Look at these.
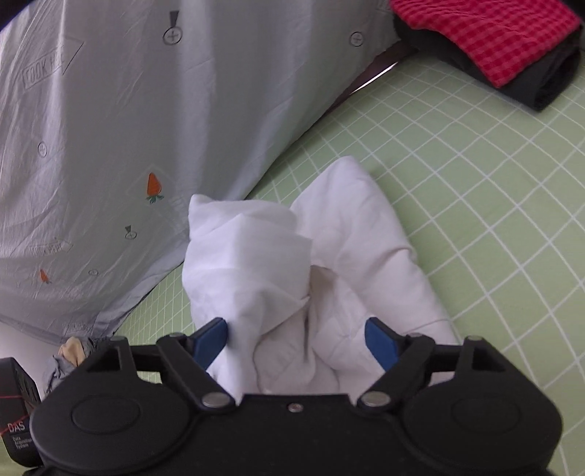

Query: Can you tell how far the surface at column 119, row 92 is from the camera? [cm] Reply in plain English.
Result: Relative to the camera, the surface at column 119, row 92 sits at a depth of 27.1 cm.
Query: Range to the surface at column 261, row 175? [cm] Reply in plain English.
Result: The surface at column 261, row 175 is at a depth of 45.4 cm.
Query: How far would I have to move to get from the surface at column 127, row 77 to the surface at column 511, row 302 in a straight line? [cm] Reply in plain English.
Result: The Euclidean distance from the surface at column 127, row 77 to the surface at column 511, row 302 measures 50.1 cm.
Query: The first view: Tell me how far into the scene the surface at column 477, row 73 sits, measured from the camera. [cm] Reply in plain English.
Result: The depth of the surface at column 477, row 73 is 23.2 cm.
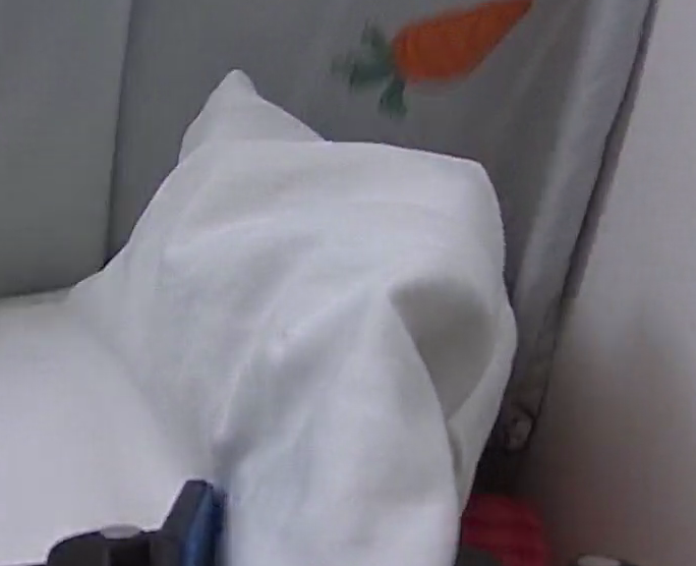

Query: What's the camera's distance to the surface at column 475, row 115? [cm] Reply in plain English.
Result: In camera coordinates, the surface at column 475, row 115 has a depth of 26.4 cm.
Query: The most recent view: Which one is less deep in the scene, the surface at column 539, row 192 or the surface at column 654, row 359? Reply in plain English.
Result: When the surface at column 539, row 192 and the surface at column 654, row 359 are compared by distance to the camera, the closer is the surface at column 654, row 359.
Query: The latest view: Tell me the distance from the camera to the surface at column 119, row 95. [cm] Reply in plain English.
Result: As far as I can tell, the surface at column 119, row 95 is 23.3 cm from the camera.
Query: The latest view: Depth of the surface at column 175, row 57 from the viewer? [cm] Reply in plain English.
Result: As far as I can tell, the surface at column 175, row 57 is 23.0 cm from the camera.
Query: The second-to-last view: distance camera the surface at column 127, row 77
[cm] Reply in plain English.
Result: The surface at column 127, row 77 has a depth from the camera of 25.9 cm.
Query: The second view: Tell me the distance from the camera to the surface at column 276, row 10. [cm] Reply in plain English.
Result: In camera coordinates, the surface at column 276, row 10 has a depth of 22.7 cm.
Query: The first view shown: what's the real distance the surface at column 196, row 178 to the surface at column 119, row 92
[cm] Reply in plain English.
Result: The real-world distance between the surface at column 196, row 178 and the surface at column 119, row 92 is approximately 20.3 cm.
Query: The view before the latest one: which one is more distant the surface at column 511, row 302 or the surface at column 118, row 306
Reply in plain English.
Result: Measured from the camera, the farther of the surface at column 511, row 302 and the surface at column 118, row 306 is the surface at column 118, row 306.
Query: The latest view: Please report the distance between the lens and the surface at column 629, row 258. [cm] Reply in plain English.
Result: The surface at column 629, row 258 lies at roughly 25.1 cm from the camera.
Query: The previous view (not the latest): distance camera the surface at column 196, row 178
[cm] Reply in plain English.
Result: The range from the camera to the surface at column 196, row 178 is 43.1 cm.
